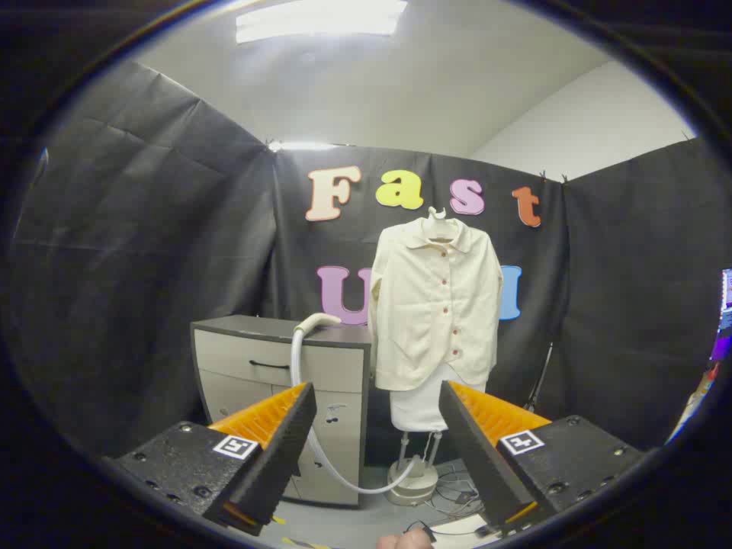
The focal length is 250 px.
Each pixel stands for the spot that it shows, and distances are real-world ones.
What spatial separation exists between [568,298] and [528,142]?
4.218 feet

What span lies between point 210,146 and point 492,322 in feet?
3.959

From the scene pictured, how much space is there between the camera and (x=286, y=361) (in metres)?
0.556

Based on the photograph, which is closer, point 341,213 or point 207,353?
point 207,353

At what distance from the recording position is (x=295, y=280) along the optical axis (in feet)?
3.624

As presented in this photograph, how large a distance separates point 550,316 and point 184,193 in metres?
1.732

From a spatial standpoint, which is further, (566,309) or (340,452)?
(566,309)

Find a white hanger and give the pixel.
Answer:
(438, 220)

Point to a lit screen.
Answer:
(727,313)

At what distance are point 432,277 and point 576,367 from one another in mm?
1071

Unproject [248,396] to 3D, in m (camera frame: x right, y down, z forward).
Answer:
(-0.323, 0.368, 0.538)

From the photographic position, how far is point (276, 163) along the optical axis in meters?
1.109

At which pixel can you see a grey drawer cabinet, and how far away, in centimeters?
[268, 358], 55.3 centimeters

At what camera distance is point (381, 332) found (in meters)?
0.711

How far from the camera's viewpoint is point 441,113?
1.521m

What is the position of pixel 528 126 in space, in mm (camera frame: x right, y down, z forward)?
(1173, -1304, 1234)

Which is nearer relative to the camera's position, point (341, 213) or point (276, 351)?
point (276, 351)

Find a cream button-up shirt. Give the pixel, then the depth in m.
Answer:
[437, 305], 0.736 m

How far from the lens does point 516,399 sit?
1095 millimetres

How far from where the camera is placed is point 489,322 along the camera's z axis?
2.368 ft

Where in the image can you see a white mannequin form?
(422,409)

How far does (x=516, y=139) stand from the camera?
4.597ft
